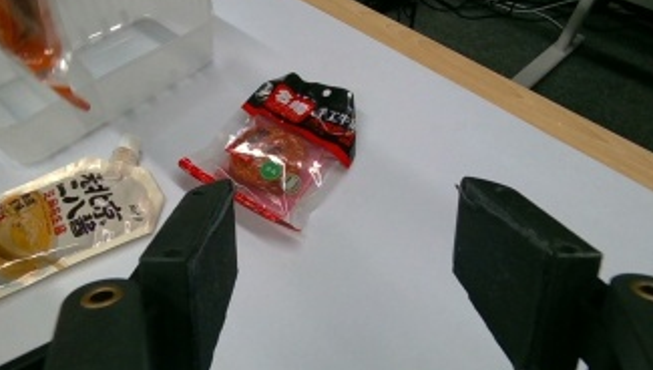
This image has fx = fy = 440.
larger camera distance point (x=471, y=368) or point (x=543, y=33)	Point (x=543, y=33)
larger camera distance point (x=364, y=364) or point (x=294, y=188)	Point (x=294, y=188)
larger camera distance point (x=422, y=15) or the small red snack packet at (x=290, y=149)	Point (x=422, y=15)
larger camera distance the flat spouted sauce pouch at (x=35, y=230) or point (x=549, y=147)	Point (x=549, y=147)
